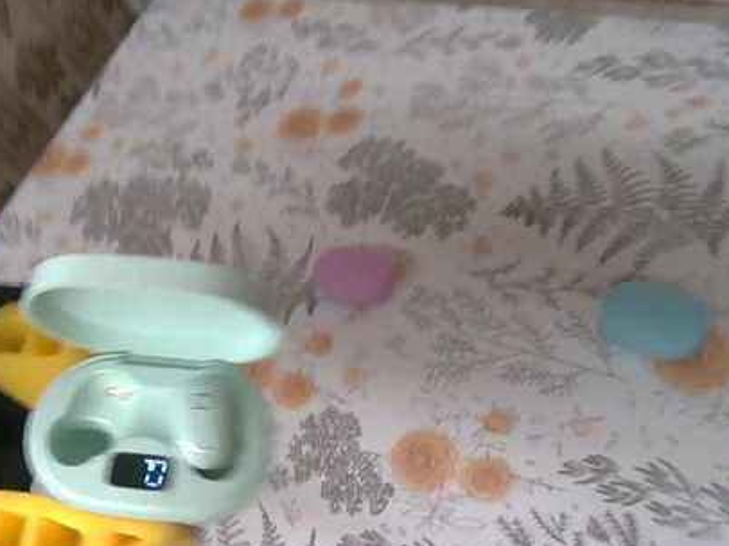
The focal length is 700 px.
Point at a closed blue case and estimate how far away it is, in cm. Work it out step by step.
Pixel: (656, 317)
Opposite edges: (651, 360), (659, 283)
Apparent span = √((659 − 651)² + (360 − 283)²) = 77 px
Physical span ≈ 4.8 cm
Distance = focal length × physical span / apparent span = 700 × 4.8 / 77 = 43.6 cm
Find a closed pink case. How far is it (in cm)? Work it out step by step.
Pixel: (354, 277)
Opposite edges: (313, 276), (395, 276)
Apparent span = 395 − 313 = 82 px
Physical span ≈ 6.1 cm
Distance = focal length × physical span / apparent span = 700 × 6.1 / 82 = 52.1 cm
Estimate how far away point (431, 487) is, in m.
0.442
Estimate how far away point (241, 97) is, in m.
0.670
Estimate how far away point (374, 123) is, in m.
0.595
